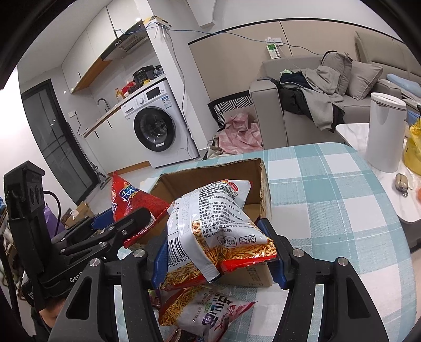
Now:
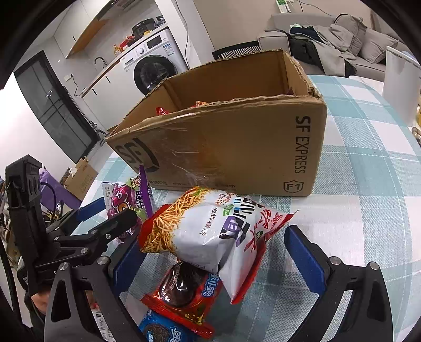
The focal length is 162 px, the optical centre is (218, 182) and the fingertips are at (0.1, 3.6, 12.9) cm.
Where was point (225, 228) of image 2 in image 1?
[204, 320]
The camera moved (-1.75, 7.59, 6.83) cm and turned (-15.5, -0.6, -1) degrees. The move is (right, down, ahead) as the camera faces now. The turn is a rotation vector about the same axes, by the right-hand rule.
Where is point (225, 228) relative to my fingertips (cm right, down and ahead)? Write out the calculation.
In image 1: (204, 320)
Lens distortion: too large to triangulate
Depth ≈ 7.9 cm
Right of the camera = (x − centre x) × depth / focal length = (225 − 218) × 7.9 / 162 = 0.3 cm
Down from the camera = (y − centre y) × depth / focal length = (228 − 182) × 7.9 / 162 = 2.2 cm
From the fingertips = (right, down, depth) − fingertips = (0.3, 2.2, 7.9) − (0.1, 3.6, 12.9) = (0.2, -1.4, -5.0) cm
Would the fingertips close on that exact spot? no
